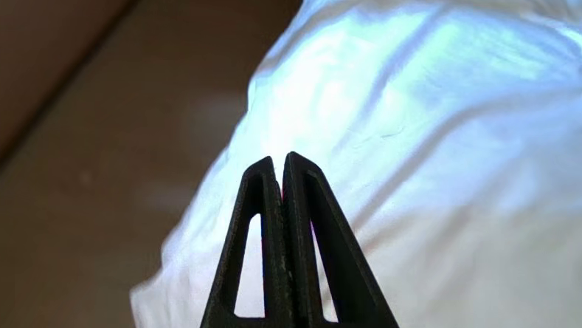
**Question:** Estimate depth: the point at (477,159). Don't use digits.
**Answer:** Five hundred thirty-one millimetres.

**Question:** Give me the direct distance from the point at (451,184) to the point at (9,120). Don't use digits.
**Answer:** One thousand ninety-eight millimetres.

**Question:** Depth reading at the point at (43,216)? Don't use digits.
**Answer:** One thousand seventy-nine millimetres.

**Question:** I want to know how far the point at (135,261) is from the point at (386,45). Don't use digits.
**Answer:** Seven hundred thirteen millimetres.

